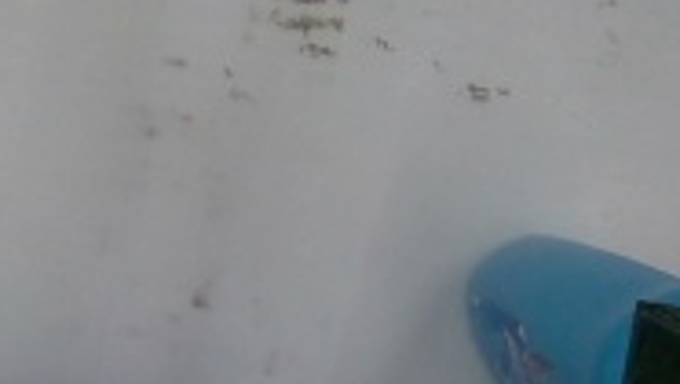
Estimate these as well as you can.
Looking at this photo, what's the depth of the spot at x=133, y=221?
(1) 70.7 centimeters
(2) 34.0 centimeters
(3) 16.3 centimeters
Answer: (2) 34.0 centimeters
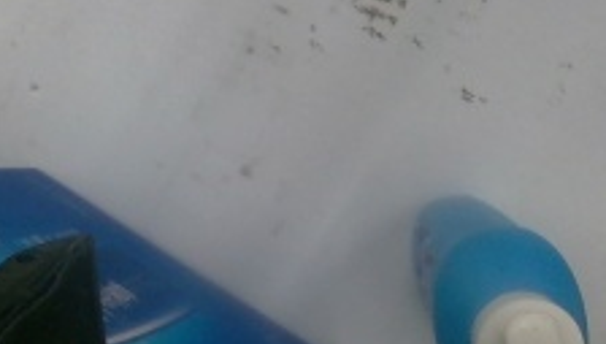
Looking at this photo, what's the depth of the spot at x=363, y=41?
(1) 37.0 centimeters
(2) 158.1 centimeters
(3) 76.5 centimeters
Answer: (1) 37.0 centimeters
